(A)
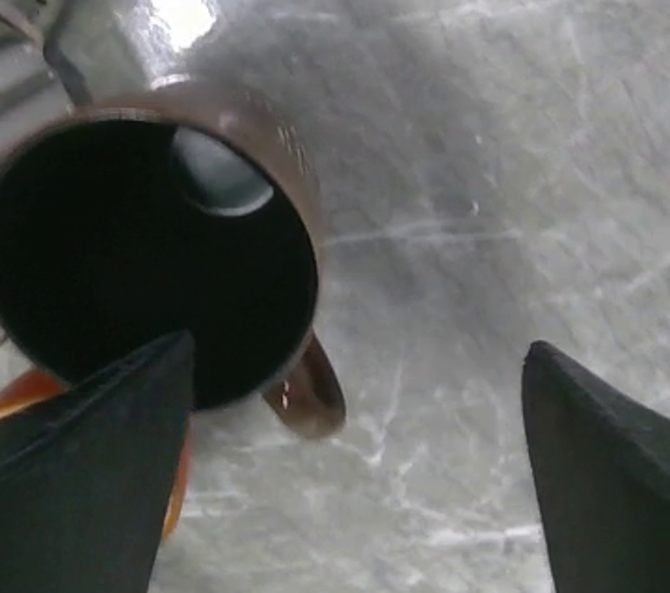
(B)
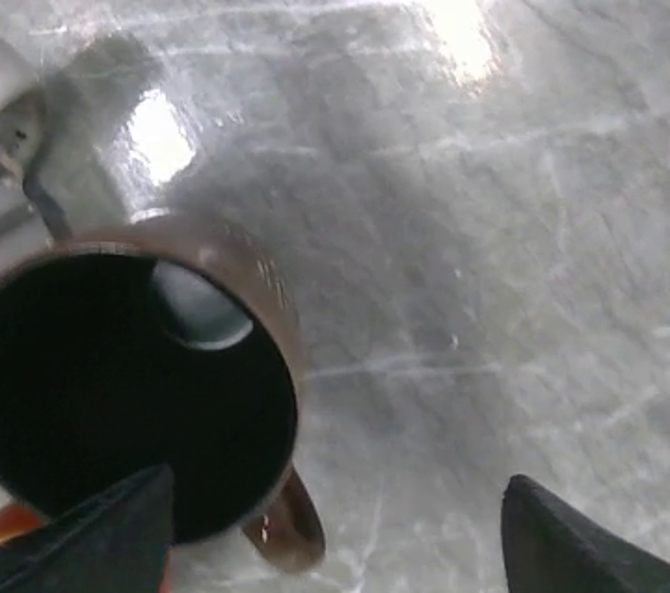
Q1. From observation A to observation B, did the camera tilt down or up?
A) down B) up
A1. B

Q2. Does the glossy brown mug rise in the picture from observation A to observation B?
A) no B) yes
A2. A

